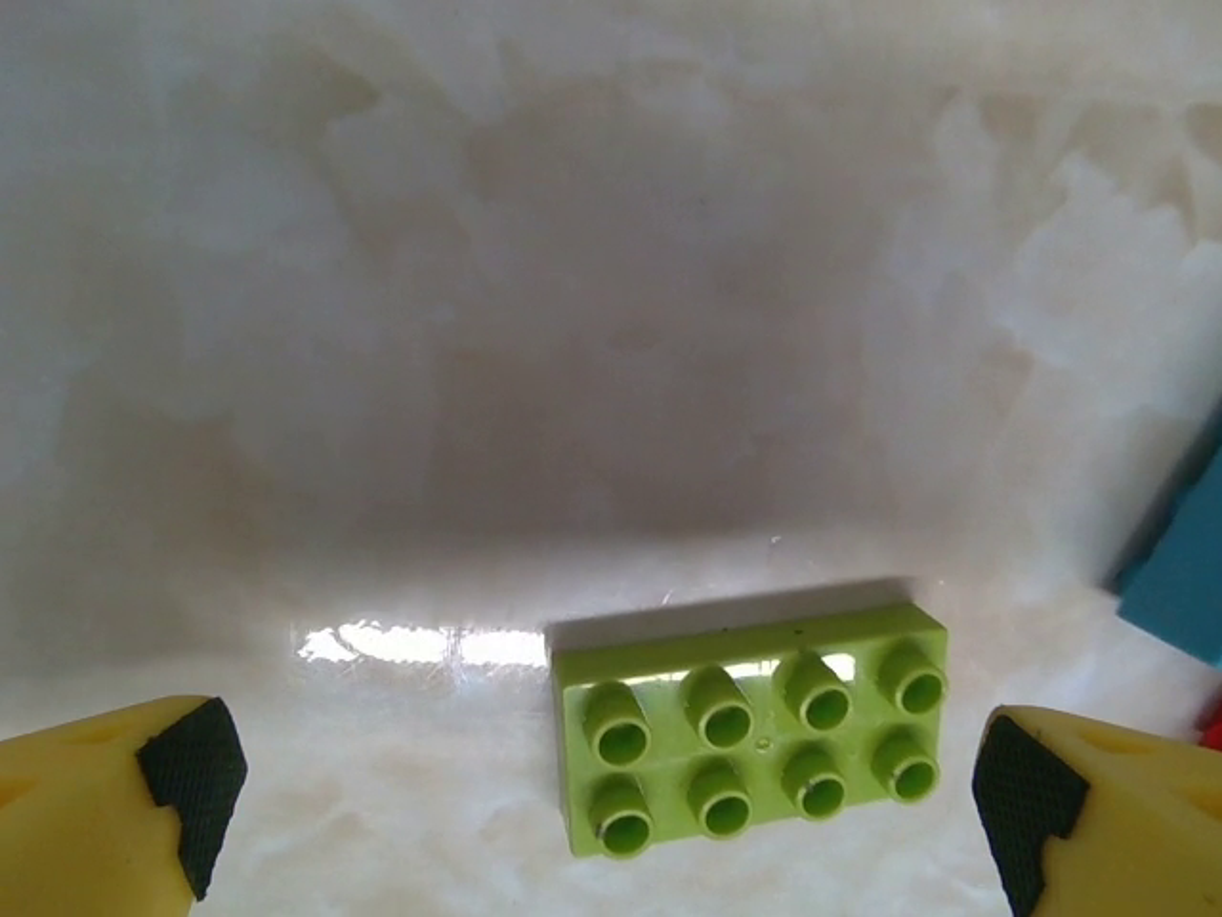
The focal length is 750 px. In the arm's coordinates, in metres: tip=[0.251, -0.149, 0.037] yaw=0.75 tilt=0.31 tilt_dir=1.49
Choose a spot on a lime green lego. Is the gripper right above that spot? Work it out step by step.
Lime green lego: at (755, 726)
Going straight down, the gripper lands at: (578, 675)
Offset right in the image ~ 0.026 m
Offset up in the image ~ -0.009 m
Image right, in the arm's axes = (cos(yaw), sin(yaw)) = (cos(0.75), sin(0.75)) = (0.732, 0.682)
Image up, in the arm's axes = (-sin(yaw), cos(yaw)) = (-0.682, 0.732)
Move = offset right * image right + offset up * image up = 0.026 * (0.732, 0.682) + (-0.009) * (-0.682, 0.732) = (0.025, 0.011) m
Goal = tip + move = (0.251, -0.149) + (0.025, 0.011) = (0.276, -0.138) m
Length of the move = sqrt(0.025**2 + 0.011**2) = 0.027 m
Lined up (within 0.02 m)? 0.027 >= 0.02, so no
